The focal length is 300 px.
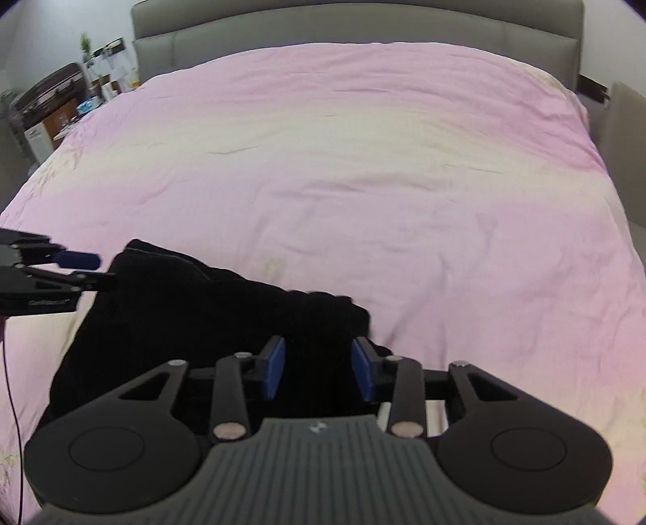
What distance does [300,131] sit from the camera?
50.4 centimetres

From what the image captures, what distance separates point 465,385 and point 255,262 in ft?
1.00

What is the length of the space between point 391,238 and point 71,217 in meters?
0.63

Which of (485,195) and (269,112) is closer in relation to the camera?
(485,195)

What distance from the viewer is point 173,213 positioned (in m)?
0.43

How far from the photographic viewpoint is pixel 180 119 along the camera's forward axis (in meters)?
0.62

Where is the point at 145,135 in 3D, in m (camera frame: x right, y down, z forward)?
(-0.436, -0.357, 0.624)

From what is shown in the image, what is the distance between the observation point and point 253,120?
0.56m

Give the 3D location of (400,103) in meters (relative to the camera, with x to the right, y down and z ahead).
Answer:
(0.166, -0.339, 0.509)

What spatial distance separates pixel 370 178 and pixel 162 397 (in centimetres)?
40.3

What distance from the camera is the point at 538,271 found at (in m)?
0.29

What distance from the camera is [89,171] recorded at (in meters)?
0.59

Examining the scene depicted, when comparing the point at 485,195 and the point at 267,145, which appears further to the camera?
the point at 267,145

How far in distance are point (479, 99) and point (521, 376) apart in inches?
22.06

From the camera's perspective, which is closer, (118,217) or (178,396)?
(178,396)

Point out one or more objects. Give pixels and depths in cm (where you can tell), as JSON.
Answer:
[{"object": "thin cable", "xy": [7, 383]}, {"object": "grey padded headboard", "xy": [363, 24], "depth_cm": 73.3}, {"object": "bed cover", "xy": [403, 181], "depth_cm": 40.6}, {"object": "pants", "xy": [194, 315]}]

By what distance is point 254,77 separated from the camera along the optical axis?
62.5 cm

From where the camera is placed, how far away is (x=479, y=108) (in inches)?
19.07
